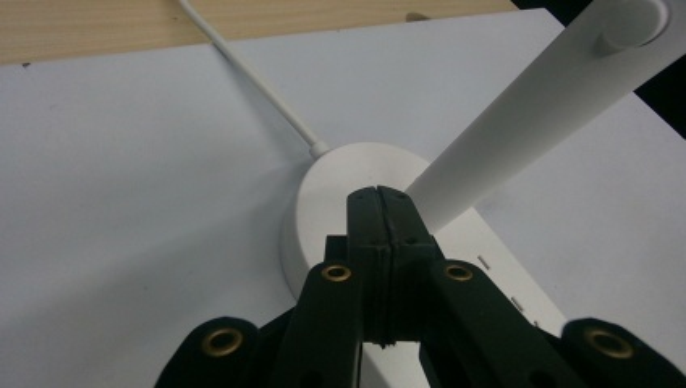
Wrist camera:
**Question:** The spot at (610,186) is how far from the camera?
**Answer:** around 0.313 m

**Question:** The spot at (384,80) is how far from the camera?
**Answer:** around 0.266 m

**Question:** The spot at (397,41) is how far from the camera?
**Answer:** around 0.302 m

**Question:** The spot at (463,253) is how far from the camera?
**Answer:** around 0.168 m

